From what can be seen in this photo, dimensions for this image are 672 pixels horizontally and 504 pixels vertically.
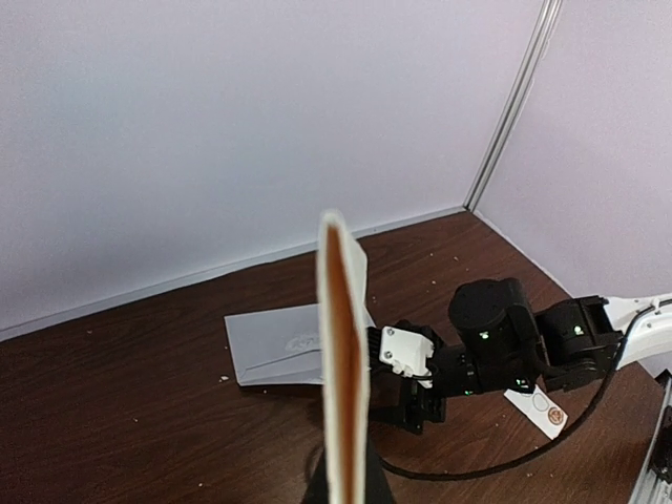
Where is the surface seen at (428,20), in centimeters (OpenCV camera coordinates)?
(14.2, -41.1, 49.3)

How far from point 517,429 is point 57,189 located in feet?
2.303

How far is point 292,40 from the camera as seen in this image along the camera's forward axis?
1.323 ft

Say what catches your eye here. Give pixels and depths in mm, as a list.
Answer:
- envelope [275, 347]: 473 mm

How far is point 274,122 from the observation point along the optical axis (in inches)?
18.61

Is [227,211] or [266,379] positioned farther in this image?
[227,211]

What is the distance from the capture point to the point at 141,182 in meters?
0.404

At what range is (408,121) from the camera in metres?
0.628

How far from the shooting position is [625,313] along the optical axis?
10.85 inches

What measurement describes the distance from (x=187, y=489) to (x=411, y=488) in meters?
0.254

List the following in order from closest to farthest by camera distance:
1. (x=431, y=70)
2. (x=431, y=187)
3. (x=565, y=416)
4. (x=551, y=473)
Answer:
(x=551, y=473), (x=565, y=416), (x=431, y=70), (x=431, y=187)

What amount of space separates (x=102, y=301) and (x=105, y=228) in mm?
124

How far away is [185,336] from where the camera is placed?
0.449 meters

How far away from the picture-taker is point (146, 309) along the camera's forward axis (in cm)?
46.5

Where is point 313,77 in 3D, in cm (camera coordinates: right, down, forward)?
(-4.6, -26.6, 45.9)

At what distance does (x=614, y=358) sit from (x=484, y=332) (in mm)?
141

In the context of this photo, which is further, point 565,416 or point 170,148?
point 565,416

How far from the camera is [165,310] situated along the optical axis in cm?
47.4
